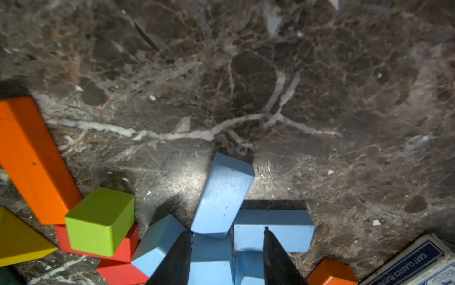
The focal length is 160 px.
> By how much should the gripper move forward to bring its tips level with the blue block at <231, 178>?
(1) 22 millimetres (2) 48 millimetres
(1) 22 millimetres
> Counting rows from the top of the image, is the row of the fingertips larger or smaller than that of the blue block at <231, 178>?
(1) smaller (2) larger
(2) larger
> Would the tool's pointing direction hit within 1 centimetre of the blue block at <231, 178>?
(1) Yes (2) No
(2) No
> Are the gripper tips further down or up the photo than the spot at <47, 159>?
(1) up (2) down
(2) down
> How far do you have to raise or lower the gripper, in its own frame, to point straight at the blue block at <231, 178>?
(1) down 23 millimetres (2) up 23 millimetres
(2) up 23 millimetres
